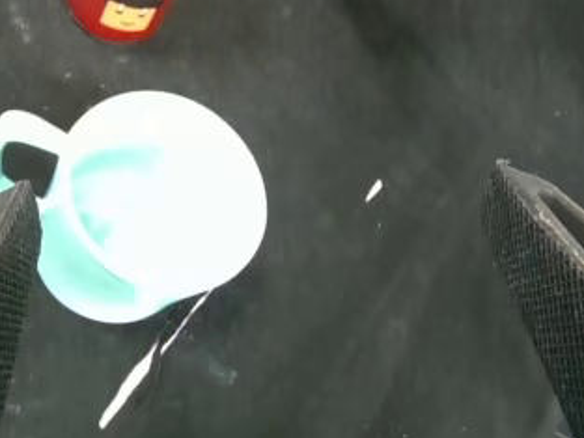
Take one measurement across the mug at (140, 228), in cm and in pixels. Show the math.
Real span ≈ 7.5 cm
Opposite edges: (89, 108), (172, 302)
Apparent span = √((172 - 89)² + (302 - 108)²) = 211 px
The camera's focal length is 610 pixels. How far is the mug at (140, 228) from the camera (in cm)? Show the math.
Depth = focal length · real span / apparent span = 610 · 7.5 / 211 = 21.7 cm
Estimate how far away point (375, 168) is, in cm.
40.1
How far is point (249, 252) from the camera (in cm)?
22.4
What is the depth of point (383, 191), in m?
0.397
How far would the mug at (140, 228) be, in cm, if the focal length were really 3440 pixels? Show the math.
Depth = focal length · real span / apparent span = 3440 · 7.5 / 211 = 122.3 cm
